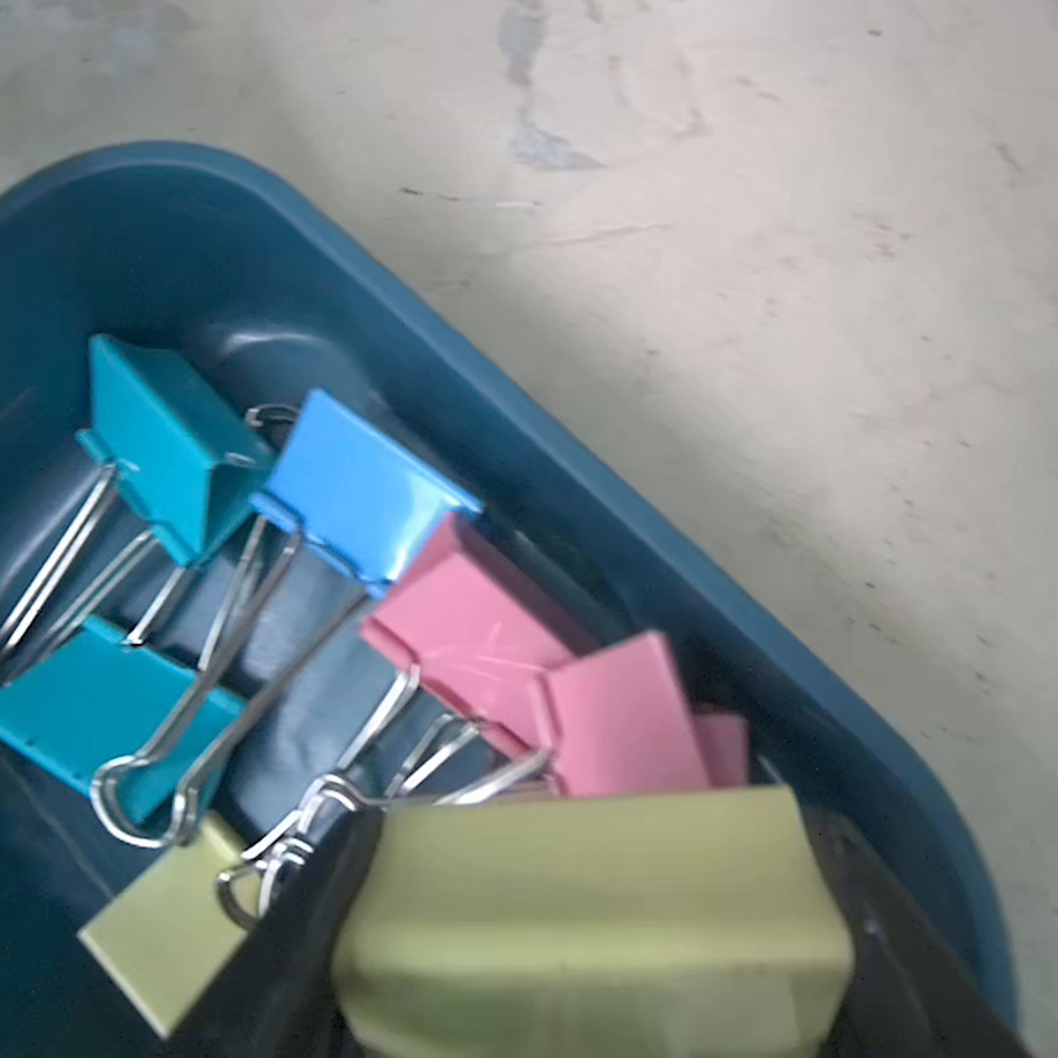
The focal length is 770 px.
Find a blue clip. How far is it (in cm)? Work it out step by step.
Position in the image: (350, 491)
Opposite edges: (322, 554), (399, 445)
Size in pixels = √((399 − 322)² + (554 − 445)²) = 133 px
Actual size ≈ 3.2 cm
Depth = focal length × actual size ÷ size in pixels = 770 × 3.2 ÷ 133 = 18.5 cm
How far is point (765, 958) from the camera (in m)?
0.069
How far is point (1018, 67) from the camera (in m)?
0.234
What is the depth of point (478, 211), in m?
0.231
